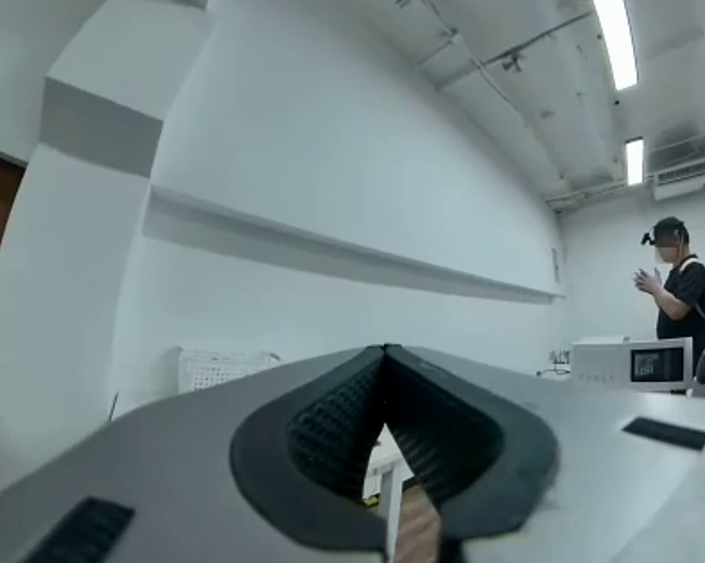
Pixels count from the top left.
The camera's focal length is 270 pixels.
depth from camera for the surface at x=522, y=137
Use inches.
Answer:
90.1 in
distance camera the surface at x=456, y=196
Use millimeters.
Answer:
1829 mm
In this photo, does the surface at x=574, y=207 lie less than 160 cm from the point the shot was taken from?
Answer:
nope
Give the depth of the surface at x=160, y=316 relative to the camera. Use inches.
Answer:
34.9 in
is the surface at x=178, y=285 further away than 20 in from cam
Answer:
yep
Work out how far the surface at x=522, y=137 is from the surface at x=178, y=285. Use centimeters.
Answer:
319.7 cm
